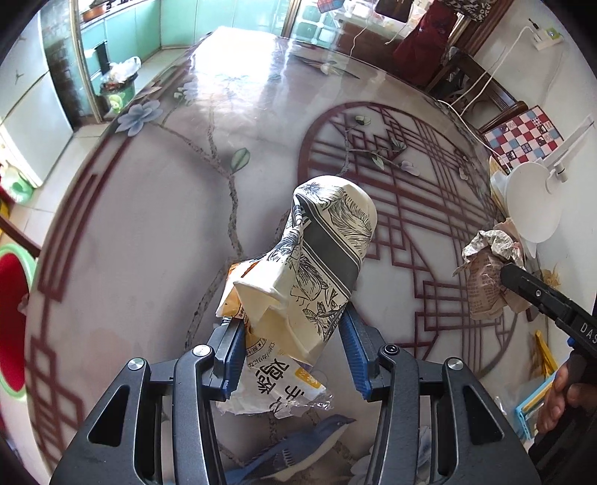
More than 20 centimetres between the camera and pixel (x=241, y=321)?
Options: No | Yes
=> No
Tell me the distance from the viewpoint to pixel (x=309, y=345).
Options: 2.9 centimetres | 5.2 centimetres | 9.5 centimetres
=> 9.5 centimetres
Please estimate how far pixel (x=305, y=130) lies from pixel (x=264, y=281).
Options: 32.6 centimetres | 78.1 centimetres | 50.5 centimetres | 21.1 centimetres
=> 21.1 centimetres
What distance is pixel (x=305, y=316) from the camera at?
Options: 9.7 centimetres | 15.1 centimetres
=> 9.7 centimetres
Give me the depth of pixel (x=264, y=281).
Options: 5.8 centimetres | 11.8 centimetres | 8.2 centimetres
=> 8.2 centimetres
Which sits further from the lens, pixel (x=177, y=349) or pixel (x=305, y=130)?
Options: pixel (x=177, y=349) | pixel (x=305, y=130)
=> pixel (x=305, y=130)
